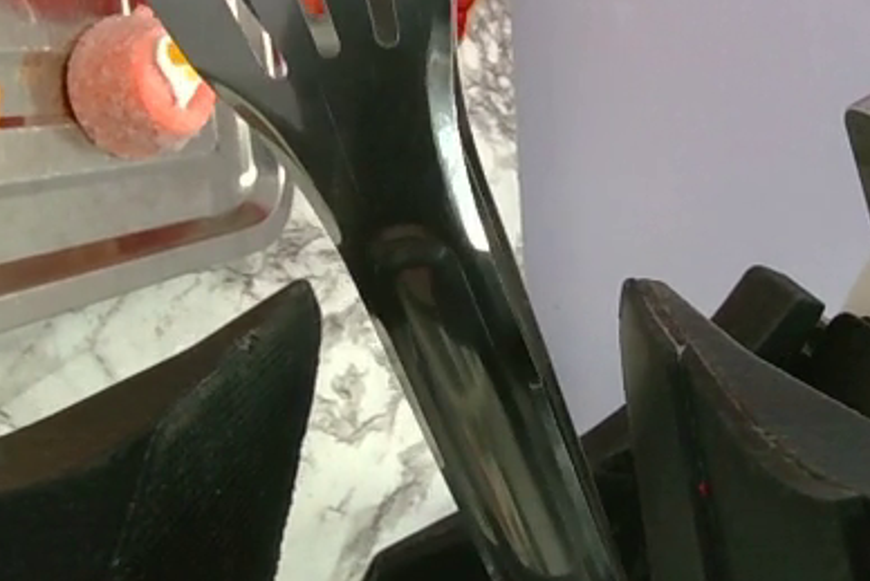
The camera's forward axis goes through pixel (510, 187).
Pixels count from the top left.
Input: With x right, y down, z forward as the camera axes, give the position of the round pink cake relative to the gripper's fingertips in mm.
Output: (-127, -48, 168)
